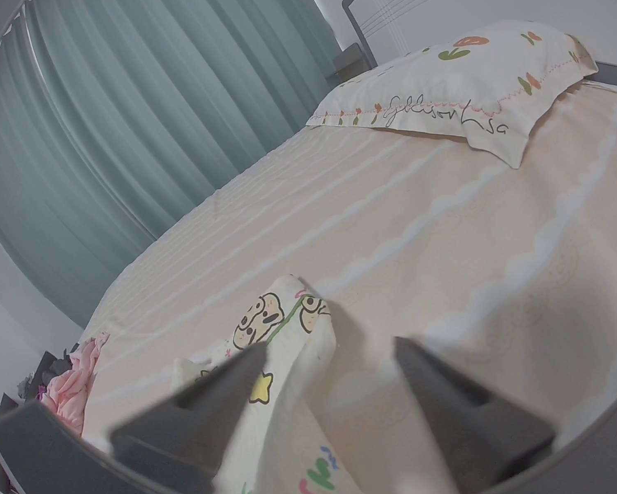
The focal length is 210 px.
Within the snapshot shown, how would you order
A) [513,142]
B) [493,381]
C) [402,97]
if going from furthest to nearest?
[402,97], [513,142], [493,381]

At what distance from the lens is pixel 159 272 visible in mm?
500

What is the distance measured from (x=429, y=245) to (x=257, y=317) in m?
0.139

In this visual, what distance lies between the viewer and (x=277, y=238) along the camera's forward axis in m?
0.259

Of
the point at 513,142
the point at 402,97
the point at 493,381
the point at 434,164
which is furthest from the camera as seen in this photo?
the point at 402,97

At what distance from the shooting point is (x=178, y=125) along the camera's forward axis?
1.004m

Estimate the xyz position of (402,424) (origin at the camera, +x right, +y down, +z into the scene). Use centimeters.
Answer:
(4.0, 8.0, 7.3)

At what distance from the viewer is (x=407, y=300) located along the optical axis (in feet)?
0.377

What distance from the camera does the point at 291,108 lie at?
3.671 ft

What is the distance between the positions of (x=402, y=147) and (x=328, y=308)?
0.228 metres

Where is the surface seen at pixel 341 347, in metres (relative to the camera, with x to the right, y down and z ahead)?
(0.019, 0.059, 0.119)

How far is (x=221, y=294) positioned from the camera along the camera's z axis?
24.0 cm

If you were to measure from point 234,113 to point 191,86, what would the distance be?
29.9 centimetres

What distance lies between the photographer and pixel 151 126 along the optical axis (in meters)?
0.963

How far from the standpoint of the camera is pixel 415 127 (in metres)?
0.235

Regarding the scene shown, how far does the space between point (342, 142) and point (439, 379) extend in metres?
0.419

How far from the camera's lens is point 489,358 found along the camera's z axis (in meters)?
0.070

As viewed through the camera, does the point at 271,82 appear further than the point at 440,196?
Yes

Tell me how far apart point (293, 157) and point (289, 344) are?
0.516m

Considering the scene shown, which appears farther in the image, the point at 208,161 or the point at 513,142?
the point at 208,161

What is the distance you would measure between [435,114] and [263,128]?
115.4 centimetres

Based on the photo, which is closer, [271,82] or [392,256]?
[392,256]

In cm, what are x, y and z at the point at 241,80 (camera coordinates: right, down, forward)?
(-39.0, -90.8, 96.2)
